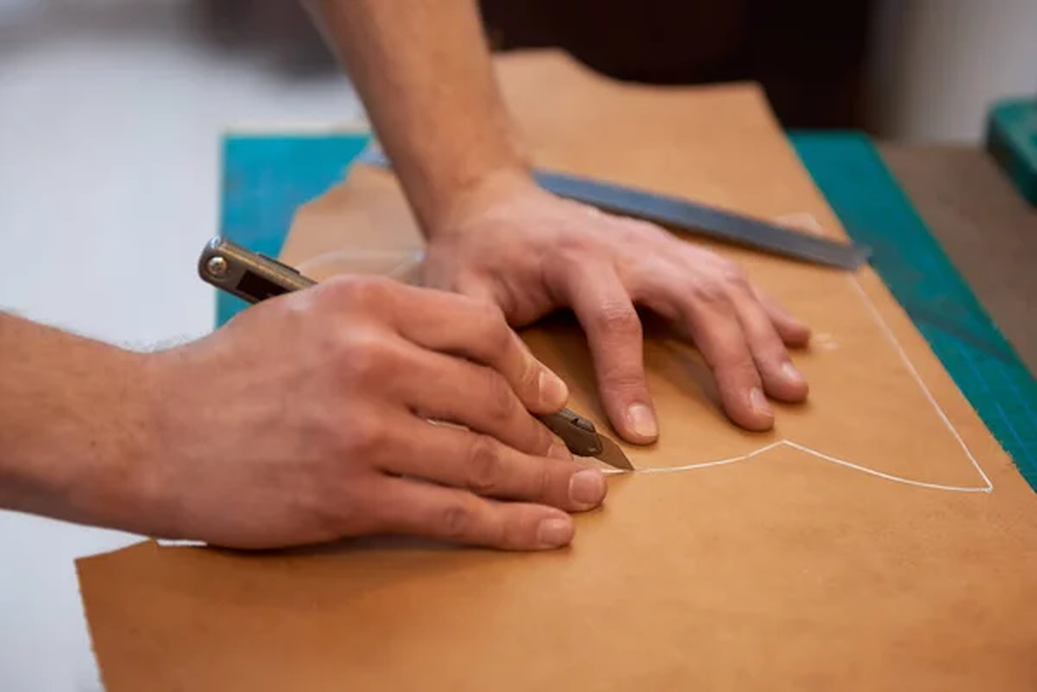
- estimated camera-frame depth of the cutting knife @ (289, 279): 55.4 cm
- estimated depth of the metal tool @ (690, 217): 73.8 cm
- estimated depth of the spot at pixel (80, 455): 51.3 cm
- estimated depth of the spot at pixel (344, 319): 52.3 cm
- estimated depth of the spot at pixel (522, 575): 53.9 cm
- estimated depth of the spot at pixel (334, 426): 51.6 cm
